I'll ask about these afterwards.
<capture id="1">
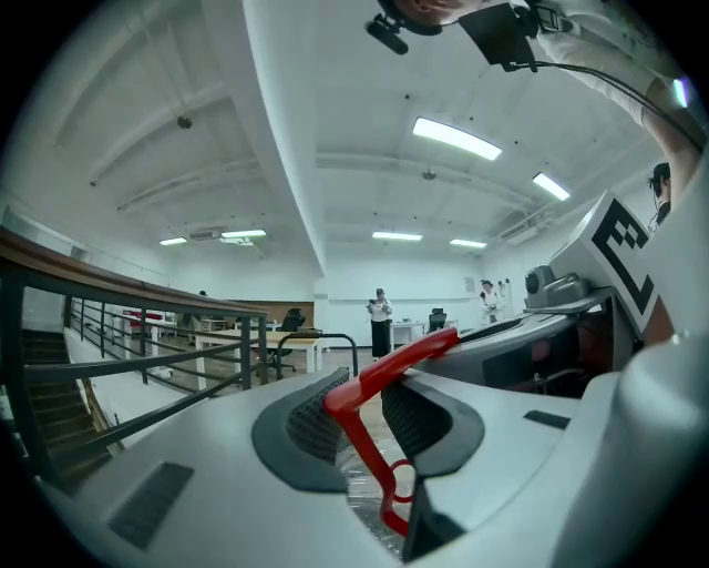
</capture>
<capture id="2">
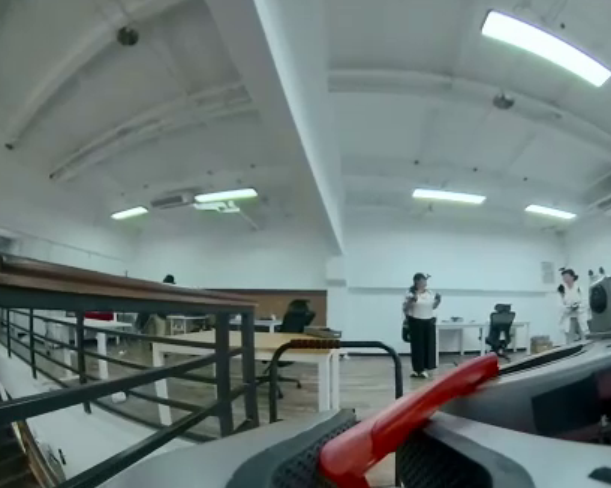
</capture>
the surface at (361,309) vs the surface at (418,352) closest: the surface at (418,352)
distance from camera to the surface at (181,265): 5.7 metres
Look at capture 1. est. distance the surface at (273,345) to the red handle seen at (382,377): 1.5 metres
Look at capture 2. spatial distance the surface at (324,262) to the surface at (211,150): 2.9 metres
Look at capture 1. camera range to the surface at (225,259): 4.6 metres
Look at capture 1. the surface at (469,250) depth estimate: 5.3 metres
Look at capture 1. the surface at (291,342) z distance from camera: 1.3 metres
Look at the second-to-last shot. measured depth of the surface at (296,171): 1.5 metres
